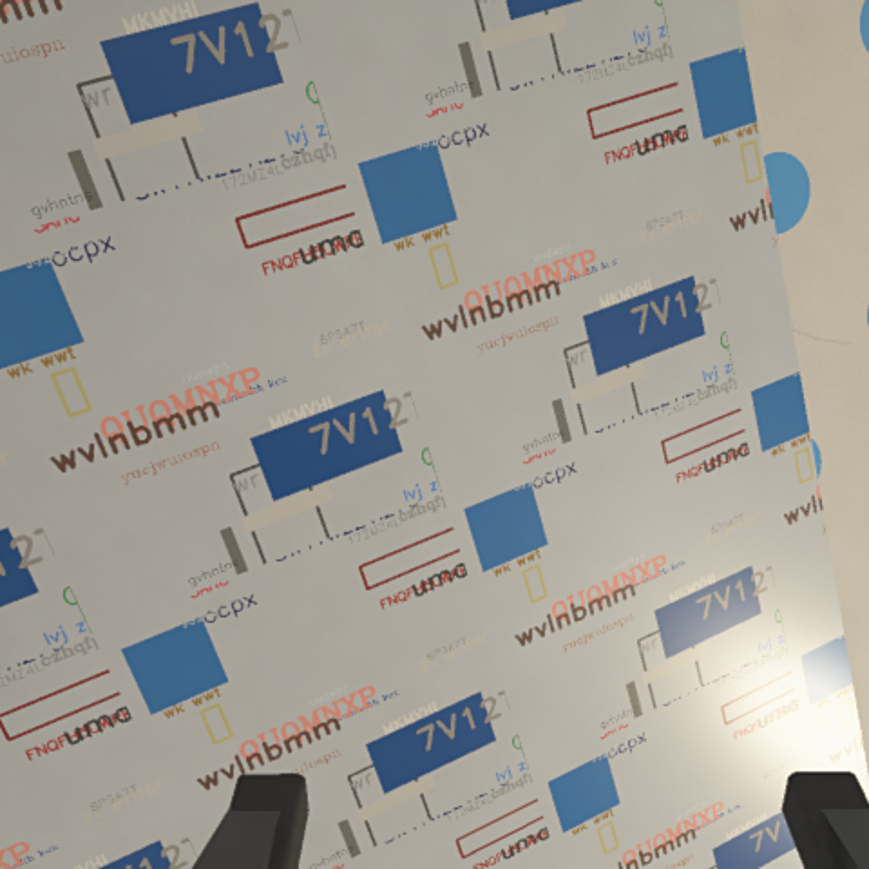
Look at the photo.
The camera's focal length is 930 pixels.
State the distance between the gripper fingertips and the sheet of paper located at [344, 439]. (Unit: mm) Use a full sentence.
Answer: Measured from the fingertips, the sheet of paper located at [344, 439] is 78mm away.
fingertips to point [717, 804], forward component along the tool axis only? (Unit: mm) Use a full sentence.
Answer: The approach depth from the fingertips to point [717, 804] is about 76mm.
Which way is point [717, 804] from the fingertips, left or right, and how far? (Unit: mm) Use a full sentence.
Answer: The TCP must translate sideways to align with point [717, 804], by 51mm to the right.
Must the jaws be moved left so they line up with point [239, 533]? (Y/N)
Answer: Y.
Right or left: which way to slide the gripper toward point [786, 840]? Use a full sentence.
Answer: The lateral correction needed for point [786, 840] is to the right.
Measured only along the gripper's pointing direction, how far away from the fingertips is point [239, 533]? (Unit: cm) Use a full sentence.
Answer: Depth-wise, along the approach, point [239, 533] lies in front of the fingers by 5.9cm.
